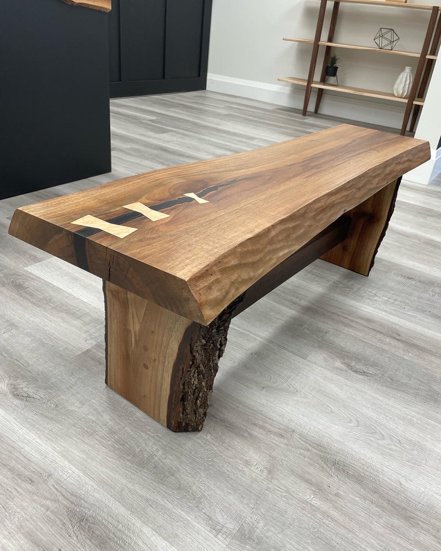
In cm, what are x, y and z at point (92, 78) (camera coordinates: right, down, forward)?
(-61, -95, 221)

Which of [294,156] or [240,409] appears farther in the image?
[294,156]

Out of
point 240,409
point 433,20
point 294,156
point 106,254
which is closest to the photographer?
point 106,254

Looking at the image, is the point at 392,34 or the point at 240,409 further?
the point at 392,34

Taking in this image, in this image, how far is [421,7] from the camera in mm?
3566

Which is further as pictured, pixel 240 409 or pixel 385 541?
pixel 240 409

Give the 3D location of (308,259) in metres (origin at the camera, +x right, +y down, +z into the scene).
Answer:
(0.27, -0.05, 1.42)

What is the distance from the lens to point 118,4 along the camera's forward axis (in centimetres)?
385

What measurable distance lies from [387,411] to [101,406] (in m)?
0.69

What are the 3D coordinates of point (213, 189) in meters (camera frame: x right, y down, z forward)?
(-0.02, -0.19, 1.04)

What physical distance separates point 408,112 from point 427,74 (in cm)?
45

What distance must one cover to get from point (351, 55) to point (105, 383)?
4.11m

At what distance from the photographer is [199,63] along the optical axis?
16.4 ft

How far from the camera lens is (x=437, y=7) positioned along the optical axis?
11.3 feet

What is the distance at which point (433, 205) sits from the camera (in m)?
2.56

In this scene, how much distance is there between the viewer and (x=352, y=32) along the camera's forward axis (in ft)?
13.6

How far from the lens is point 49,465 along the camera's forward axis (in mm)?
917

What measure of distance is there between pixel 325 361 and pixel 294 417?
25cm

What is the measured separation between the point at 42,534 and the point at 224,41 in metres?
5.15

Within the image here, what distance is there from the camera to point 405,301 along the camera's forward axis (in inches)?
63.6

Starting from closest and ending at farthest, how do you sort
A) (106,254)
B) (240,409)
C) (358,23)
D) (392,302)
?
(106,254), (240,409), (392,302), (358,23)

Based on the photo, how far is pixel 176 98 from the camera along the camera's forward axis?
462cm

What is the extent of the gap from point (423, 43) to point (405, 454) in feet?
12.5
